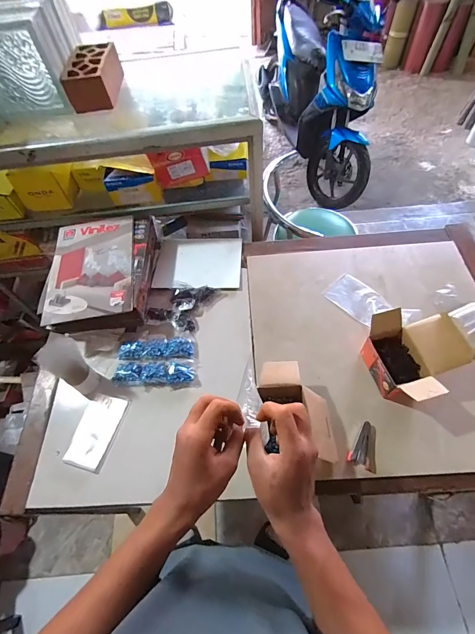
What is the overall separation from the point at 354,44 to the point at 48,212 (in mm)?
1940

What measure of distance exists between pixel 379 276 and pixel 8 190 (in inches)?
43.29

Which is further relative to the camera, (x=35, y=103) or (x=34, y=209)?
(x=34, y=209)

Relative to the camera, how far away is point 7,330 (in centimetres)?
145.0

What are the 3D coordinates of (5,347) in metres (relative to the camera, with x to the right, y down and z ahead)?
(-1.048, 0.137, 1.479)

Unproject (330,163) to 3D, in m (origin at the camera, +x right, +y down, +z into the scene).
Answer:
(0.657, -1.079, 2.312)

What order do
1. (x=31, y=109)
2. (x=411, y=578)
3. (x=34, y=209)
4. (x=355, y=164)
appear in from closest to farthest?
(x=31, y=109) < (x=34, y=209) < (x=411, y=578) < (x=355, y=164)

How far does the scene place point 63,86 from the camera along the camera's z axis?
0.811 metres

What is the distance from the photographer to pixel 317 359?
813mm

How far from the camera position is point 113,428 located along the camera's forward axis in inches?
28.68

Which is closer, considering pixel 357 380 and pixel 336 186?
pixel 357 380

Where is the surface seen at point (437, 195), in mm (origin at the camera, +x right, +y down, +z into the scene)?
(1465, -890, 2405)

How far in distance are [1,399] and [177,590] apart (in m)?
1.612

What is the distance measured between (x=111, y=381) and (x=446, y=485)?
753 mm

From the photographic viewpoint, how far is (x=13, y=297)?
1.387 metres

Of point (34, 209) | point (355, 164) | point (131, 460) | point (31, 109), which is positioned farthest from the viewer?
point (355, 164)

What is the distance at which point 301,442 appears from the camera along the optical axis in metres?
0.366

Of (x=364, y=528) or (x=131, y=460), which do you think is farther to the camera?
(x=364, y=528)

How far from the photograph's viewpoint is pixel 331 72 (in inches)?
77.36

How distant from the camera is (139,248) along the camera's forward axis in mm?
886

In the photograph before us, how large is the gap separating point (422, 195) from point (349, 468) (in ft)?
7.901

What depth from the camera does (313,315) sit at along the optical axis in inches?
34.31

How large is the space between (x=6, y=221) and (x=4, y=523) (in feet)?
3.500
